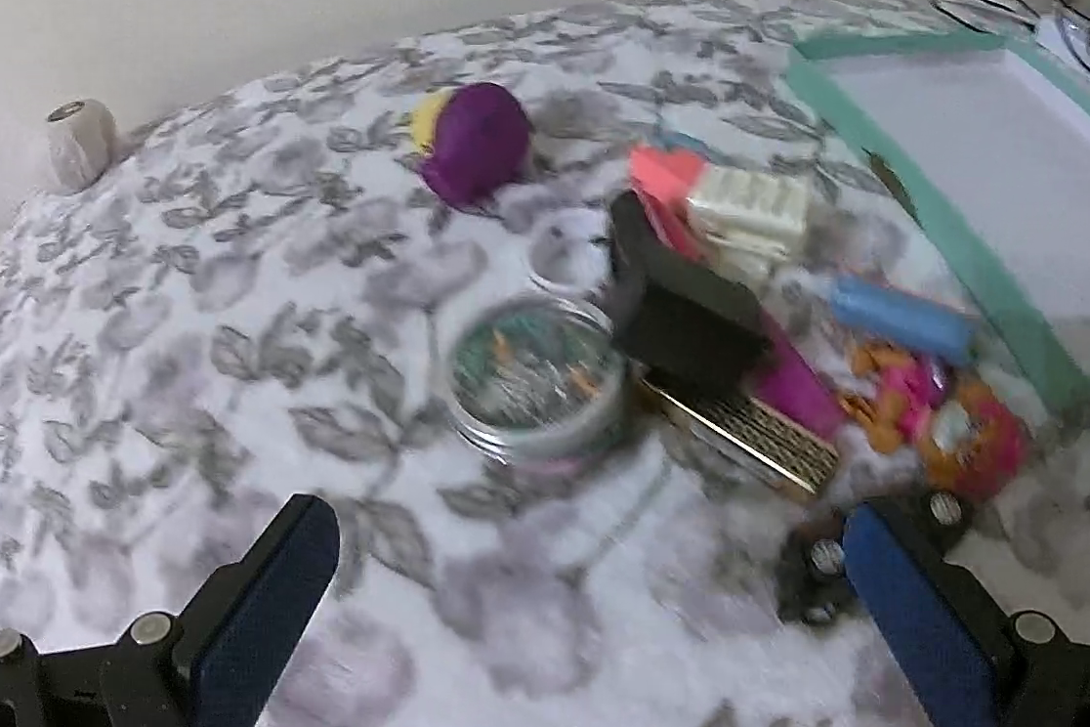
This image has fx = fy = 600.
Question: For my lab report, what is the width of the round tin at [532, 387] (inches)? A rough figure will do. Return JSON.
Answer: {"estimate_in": 3}

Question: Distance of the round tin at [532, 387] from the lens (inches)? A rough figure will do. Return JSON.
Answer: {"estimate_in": 8}

